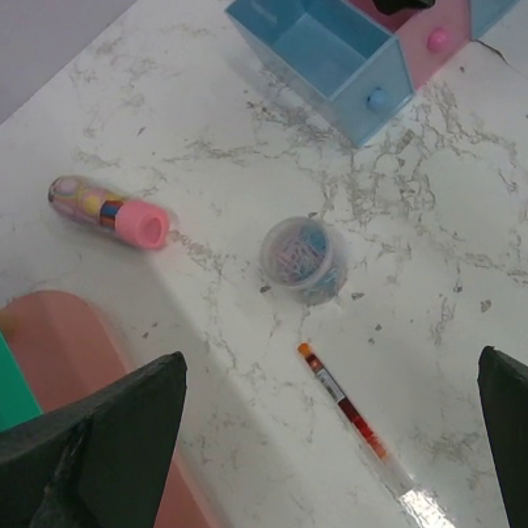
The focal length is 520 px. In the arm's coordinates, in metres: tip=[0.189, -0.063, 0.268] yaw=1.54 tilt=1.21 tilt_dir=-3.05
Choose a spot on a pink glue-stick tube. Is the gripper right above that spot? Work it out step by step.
Pink glue-stick tube: at (139, 223)
Spot straight below the gripper: (438, 425)
Error right in the image ≈ -0.254 m
Error up in the image ≈ 0.183 m
Image right, in the arm's axes = (cos(yaw), sin(yaw)) = (cos(1.54), sin(1.54)) = (0.031, 1.000)
Image up, in the arm's axes = (-sin(yaw), cos(yaw)) = (-1.000, 0.031)
Move = error right · image right + error up · image up = -0.254 · (0.031, 1.000) + 0.183 · (-1.000, 0.031) = (-0.191, -0.248) m
New position = tip + move = (0.189, -0.063) + (-0.191, -0.248) = (-0.002, -0.311) m
Length of the move = √((-0.191)² + (-0.248)²) = 0.313 m
Lined up (within 0.02 m)? 0.313 ≥ 0.02, so no
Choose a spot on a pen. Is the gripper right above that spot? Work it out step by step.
Pen: at (398, 482)
Spot straight below the gripper: (438, 425)
Error right in the image ≈ -0.032 m
Error up in the image ≈ -0.041 m
Image right, in the arm's axes = (cos(yaw), sin(yaw)) = (cos(1.54), sin(1.54)) = (0.031, 1.000)
Image up, in the arm's axes = (-sin(yaw), cos(yaw)) = (-1.000, 0.031)
Move = error right · image right + error up · image up = -0.032 · (0.031, 1.000) + (-0.041) · (-1.000, 0.031) = (0.040, -0.033) m
New position = tip + move = (0.189, -0.063) + (0.040, -0.033) = (0.229, -0.096) m
Length of the move = √(0.040² + (-0.033)²) = 0.052 m
Lined up (within 0.02 m)? 0.052 ≥ 0.02, so no
